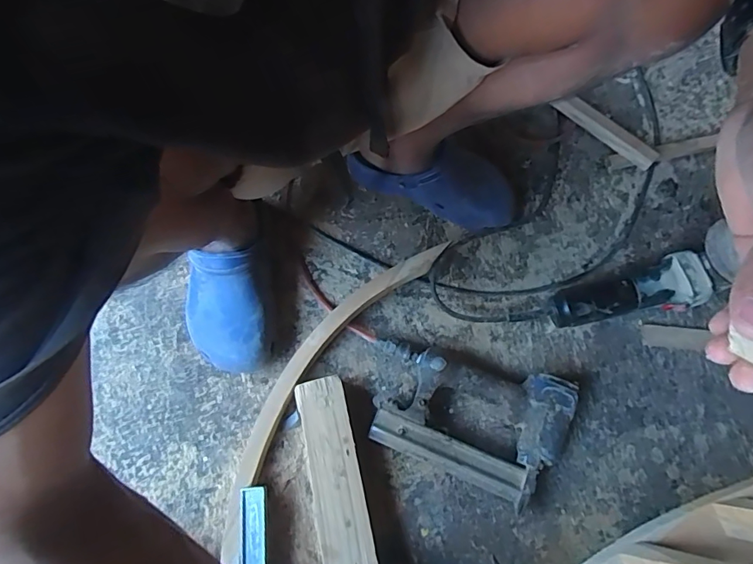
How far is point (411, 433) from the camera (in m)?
0.563
